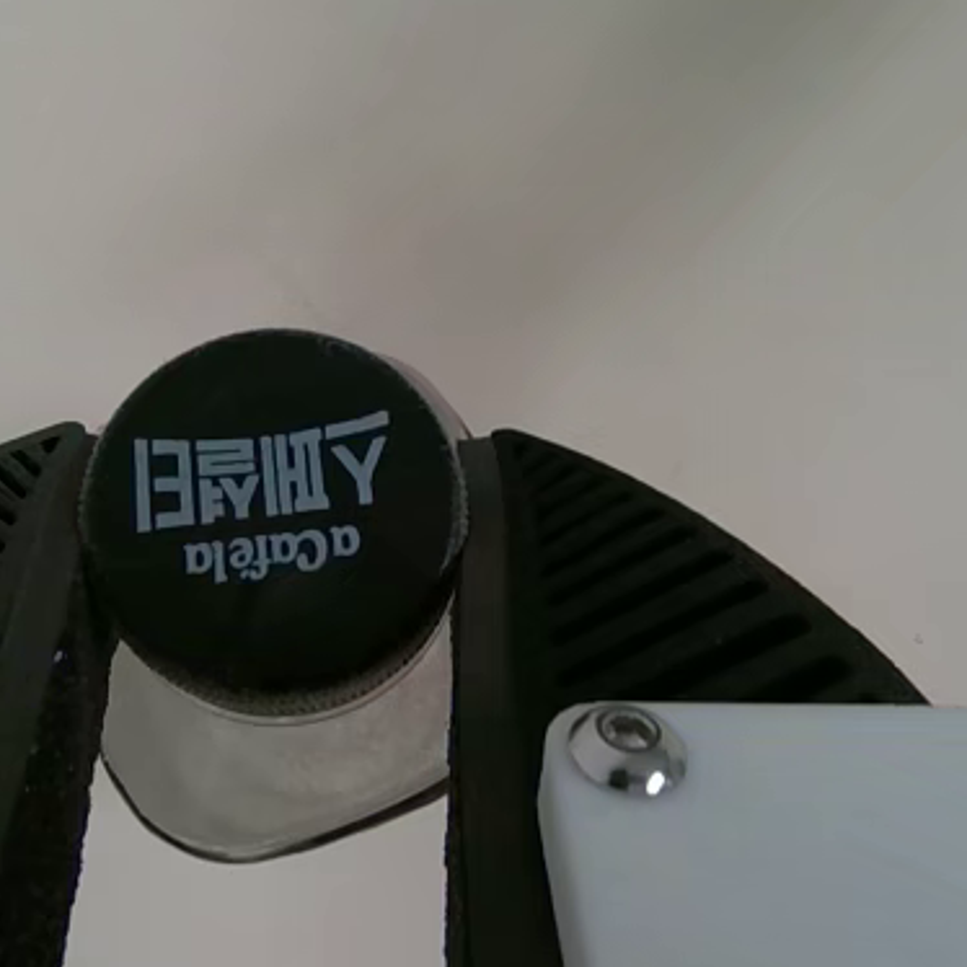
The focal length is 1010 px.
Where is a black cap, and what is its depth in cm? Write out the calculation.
Location: (272, 495)
Endpoints: (226, 701), (317, 334)
Apparent size = √((317 − 226)² + (701 − 334)²) = 378 px
True size ≈ 3.9 cm
Distance from the camera = focal length × true size ÷ apparent size = 1010 × 3.9 ÷ 378 = 10.4 cm
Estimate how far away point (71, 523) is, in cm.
10.5
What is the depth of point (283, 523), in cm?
10.2
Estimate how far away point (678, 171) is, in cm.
36.1
